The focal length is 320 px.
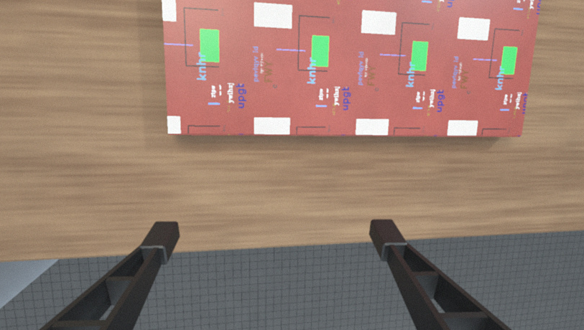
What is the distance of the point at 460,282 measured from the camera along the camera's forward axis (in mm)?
1224

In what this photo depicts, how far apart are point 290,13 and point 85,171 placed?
0.157 m

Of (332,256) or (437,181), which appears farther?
(332,256)

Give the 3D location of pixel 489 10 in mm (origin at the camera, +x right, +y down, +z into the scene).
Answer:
(126, -99, 203)

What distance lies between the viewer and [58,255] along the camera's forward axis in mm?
199

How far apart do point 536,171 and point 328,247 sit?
901 mm

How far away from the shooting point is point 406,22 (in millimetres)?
196

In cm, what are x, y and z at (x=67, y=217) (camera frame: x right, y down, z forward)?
(-14.1, 3.3, 19.6)

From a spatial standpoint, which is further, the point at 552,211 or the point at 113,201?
the point at 552,211

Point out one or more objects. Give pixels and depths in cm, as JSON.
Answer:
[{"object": "book", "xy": [348, 63], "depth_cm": 19.4}]

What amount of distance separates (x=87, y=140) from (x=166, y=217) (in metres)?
0.067

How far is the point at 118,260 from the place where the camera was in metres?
0.986

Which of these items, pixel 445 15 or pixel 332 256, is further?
pixel 332 256

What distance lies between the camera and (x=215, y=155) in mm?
205

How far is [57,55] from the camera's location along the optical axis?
0.180m

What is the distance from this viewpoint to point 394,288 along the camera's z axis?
1.177m

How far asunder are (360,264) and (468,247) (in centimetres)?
43.1

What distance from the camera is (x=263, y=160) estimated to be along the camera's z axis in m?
0.211
